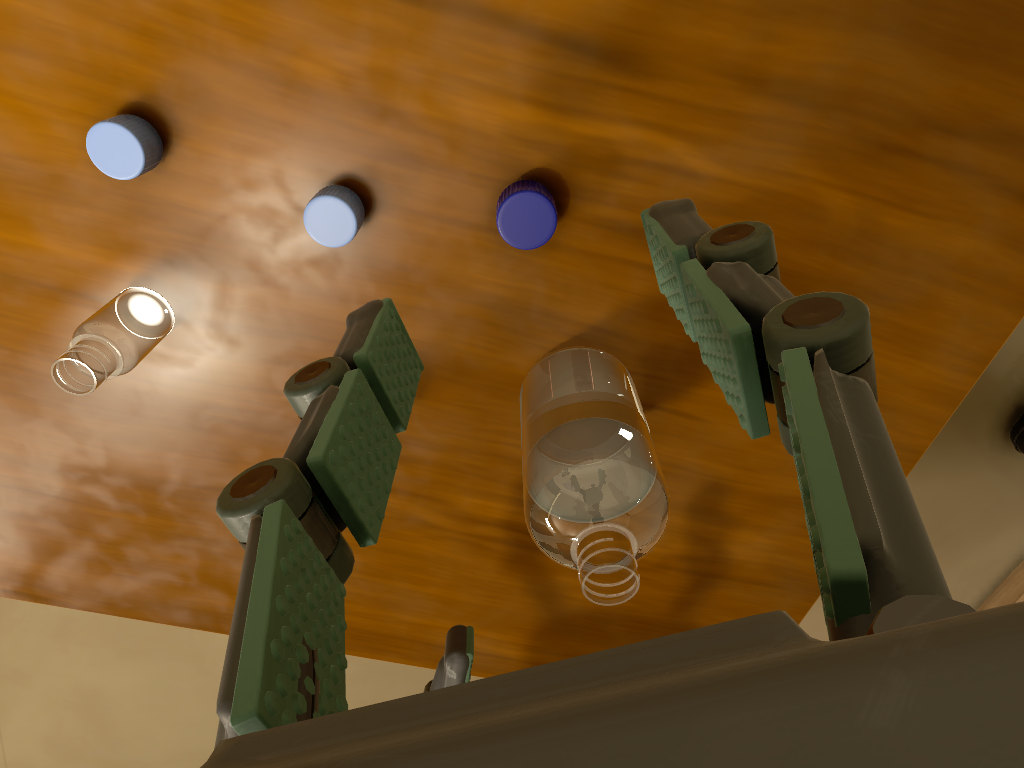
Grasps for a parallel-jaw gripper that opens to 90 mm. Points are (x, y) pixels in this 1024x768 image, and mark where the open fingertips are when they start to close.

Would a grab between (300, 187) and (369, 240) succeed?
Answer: Yes

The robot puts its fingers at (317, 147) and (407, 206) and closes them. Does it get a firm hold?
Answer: No

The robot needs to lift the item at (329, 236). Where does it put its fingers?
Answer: [[294, 180], [377, 244]]

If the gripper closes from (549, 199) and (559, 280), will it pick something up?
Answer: No

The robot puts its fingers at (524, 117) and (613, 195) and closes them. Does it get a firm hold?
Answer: No

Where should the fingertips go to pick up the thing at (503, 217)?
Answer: [[472, 216], [578, 204]]

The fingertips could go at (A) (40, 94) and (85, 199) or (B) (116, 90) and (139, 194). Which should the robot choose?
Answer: B

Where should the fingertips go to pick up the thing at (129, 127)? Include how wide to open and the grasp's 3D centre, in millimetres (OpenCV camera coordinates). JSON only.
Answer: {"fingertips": [[98, 90], [163, 194]], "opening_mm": 46, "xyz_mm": [-167, -105, 291]}

